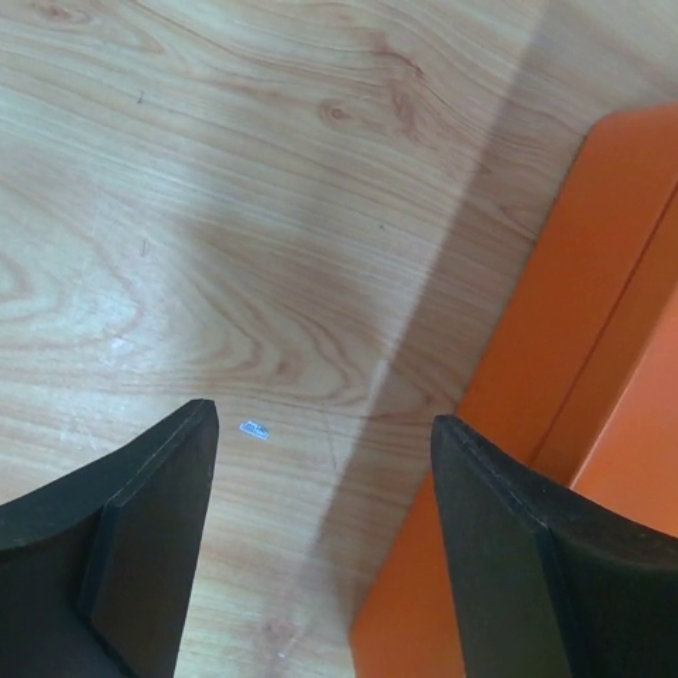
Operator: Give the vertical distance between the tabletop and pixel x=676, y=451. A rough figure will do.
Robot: roughly 0.07 m
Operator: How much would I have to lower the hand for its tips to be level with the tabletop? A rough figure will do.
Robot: roughly 0.04 m
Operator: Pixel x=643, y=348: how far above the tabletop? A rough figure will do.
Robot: roughly 0.07 m
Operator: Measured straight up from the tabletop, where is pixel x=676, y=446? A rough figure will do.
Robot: roughly 0.07 m
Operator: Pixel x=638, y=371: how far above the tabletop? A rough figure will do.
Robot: roughly 0.07 m
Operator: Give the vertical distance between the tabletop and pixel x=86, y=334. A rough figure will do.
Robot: roughly 0.00 m
